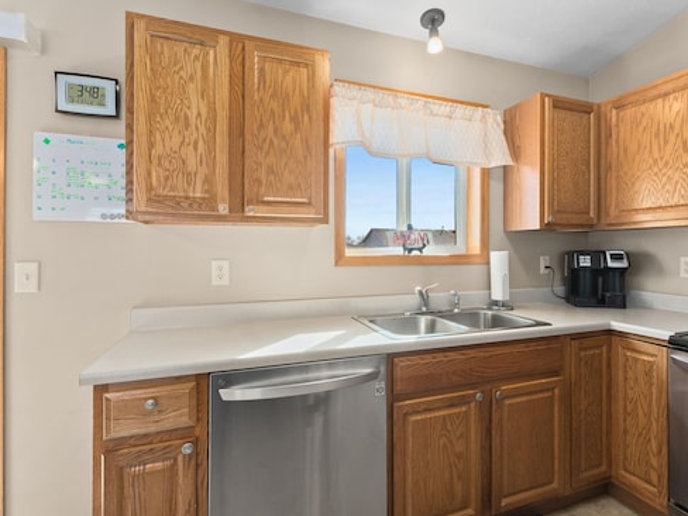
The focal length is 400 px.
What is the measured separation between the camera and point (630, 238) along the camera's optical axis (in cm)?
244

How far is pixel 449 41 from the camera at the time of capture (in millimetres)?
2348

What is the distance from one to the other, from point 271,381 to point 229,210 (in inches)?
28.1

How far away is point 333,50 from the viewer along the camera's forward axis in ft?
7.08

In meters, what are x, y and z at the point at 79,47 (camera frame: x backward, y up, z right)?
(-1.80, 0.88, -1.10)

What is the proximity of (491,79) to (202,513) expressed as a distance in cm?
266

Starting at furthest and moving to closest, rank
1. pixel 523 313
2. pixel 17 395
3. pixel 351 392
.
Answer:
pixel 523 313
pixel 17 395
pixel 351 392

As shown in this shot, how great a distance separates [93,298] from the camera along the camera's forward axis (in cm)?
183

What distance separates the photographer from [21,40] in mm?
1670

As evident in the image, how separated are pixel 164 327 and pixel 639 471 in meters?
2.30

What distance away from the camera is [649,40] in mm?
2328

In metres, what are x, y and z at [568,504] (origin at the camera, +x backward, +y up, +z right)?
(-1.92, -1.24, 1.13)

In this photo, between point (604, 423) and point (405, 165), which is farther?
point (405, 165)

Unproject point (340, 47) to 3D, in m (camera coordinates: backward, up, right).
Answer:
(-2.17, 1.12, -0.01)

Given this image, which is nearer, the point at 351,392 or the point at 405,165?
the point at 351,392

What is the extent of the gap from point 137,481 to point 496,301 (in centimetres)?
193

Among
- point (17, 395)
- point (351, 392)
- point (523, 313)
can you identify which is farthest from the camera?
point (523, 313)

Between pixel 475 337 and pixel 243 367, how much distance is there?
93 centimetres

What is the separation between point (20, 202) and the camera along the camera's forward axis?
175cm

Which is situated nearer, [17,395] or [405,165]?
[17,395]

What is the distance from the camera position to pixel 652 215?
2.03 meters

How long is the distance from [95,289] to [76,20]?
113 centimetres

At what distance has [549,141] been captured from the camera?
7.33ft
